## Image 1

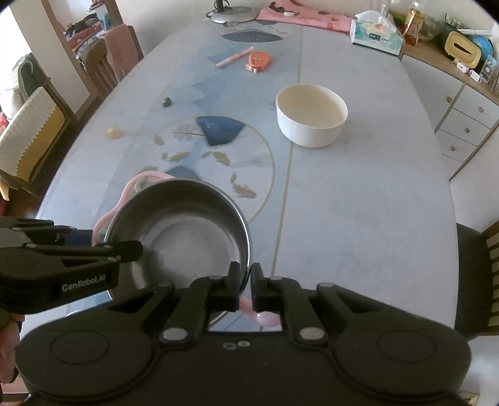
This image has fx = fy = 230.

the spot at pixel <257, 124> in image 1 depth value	37.9 centimeters.
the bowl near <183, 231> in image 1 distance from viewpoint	18.9 centimeters.
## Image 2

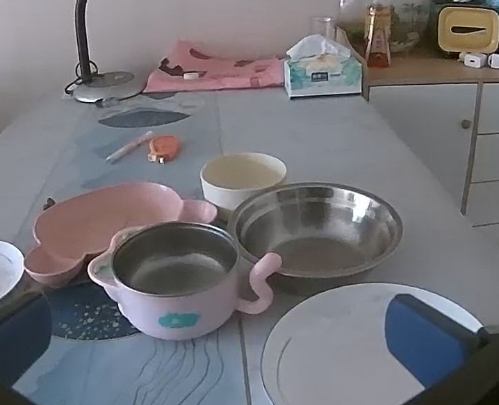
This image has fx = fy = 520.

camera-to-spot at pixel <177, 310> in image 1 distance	6.9 centimeters.
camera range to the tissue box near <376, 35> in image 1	45.4 centimeters.
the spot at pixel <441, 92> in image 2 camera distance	113.1 centimeters.
